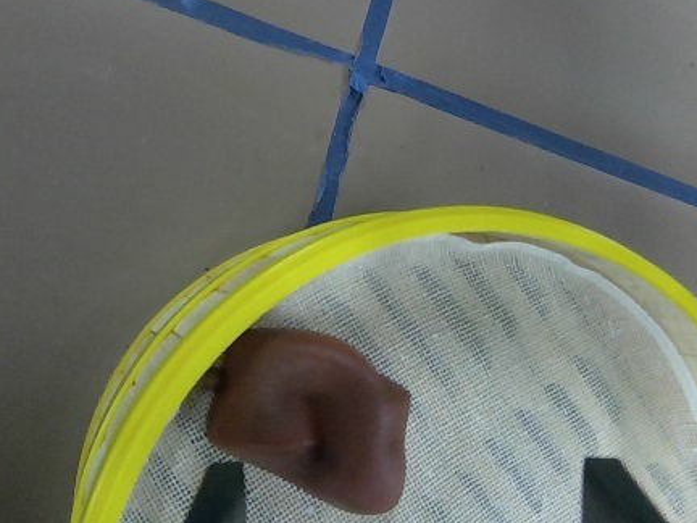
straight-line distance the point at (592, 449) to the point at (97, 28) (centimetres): 24.1
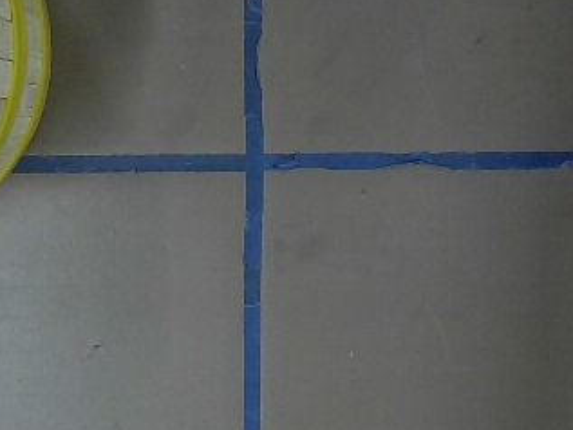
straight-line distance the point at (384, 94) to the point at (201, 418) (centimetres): 21.8
